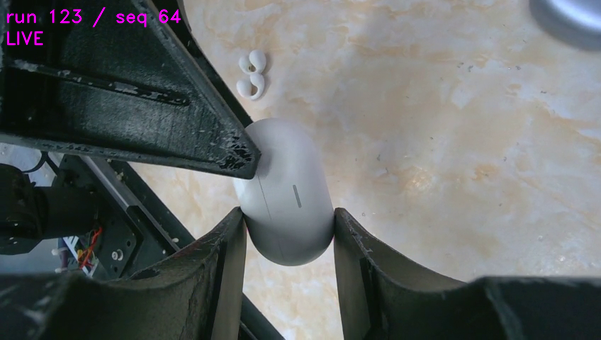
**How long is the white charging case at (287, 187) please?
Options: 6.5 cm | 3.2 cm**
6.5 cm

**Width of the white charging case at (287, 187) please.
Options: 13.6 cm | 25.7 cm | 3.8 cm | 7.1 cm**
3.8 cm

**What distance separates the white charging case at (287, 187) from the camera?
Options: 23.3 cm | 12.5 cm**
12.5 cm

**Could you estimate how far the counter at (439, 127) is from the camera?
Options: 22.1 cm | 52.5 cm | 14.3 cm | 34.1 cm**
22.1 cm

